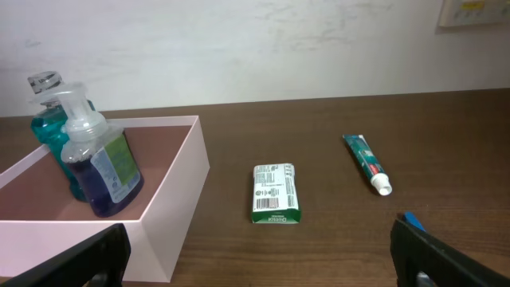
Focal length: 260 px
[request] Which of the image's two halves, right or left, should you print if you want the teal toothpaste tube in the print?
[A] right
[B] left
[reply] A
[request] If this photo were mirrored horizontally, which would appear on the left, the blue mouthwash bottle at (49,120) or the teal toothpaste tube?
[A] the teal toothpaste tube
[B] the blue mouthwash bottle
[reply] A
